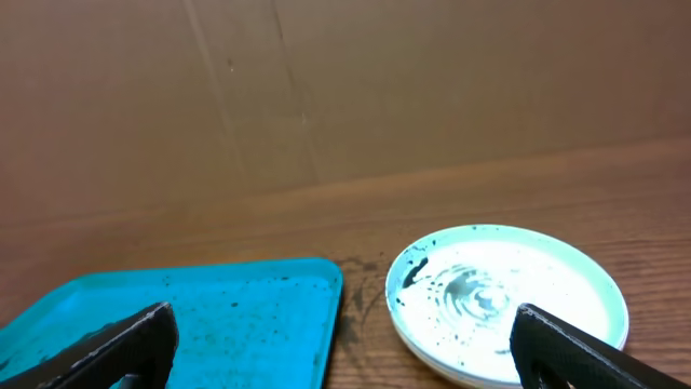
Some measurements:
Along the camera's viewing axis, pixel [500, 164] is 22 in out.
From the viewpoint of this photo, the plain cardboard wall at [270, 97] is 23 in away.
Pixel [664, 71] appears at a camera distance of 19 in.
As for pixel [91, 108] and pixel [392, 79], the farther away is pixel [91, 108].
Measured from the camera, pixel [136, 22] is 22 in away.
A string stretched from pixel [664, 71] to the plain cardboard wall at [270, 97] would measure 23 in.
